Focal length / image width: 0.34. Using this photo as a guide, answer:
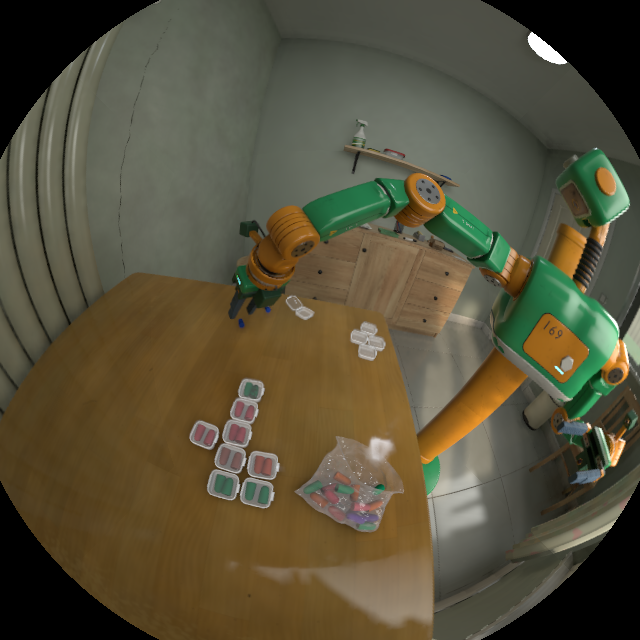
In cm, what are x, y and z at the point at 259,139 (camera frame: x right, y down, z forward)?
(-51.7, -154.4, 134.1)

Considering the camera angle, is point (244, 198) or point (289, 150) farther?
point (244, 198)

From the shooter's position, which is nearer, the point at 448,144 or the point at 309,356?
the point at 309,356

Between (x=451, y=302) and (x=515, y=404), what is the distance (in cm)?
118.5

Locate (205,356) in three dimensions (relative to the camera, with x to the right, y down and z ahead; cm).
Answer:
(-20.8, 6.6, 35.1)

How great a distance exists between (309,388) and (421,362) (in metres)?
1.52

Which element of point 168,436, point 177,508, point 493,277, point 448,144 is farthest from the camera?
point 448,144

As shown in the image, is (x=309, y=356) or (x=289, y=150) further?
(x=289, y=150)

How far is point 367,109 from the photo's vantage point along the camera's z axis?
3.755ft

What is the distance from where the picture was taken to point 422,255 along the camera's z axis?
144.9 cm

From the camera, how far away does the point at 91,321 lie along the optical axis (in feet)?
1.06

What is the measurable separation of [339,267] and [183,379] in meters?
1.40

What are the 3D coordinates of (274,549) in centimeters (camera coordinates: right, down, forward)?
(-5.1, 25.5, 13.8)

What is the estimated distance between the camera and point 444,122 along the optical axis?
109.6 cm

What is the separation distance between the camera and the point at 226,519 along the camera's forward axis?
15.6cm

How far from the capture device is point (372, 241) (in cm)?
142.6

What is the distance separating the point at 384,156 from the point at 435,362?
1703mm

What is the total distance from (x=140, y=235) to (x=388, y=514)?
3.575 feet

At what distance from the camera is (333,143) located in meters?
1.36

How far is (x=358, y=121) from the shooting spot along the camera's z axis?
114.8cm

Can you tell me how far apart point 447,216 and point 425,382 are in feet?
4.71

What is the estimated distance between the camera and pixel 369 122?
4.001ft

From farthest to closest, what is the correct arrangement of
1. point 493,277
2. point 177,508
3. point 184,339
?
point 184,339 → point 493,277 → point 177,508
